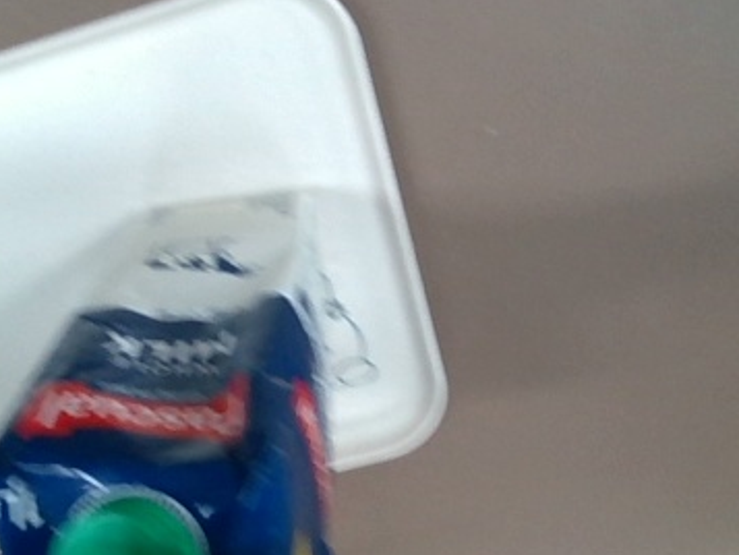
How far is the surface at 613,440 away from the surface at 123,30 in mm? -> 295 mm.
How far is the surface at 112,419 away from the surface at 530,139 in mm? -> 240 mm.
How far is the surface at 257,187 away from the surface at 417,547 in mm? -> 208 mm.
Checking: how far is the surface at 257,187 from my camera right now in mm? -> 341 mm.
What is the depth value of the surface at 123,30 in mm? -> 319 mm.
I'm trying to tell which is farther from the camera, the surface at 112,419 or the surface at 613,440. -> The surface at 613,440.
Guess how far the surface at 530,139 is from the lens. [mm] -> 350 mm.
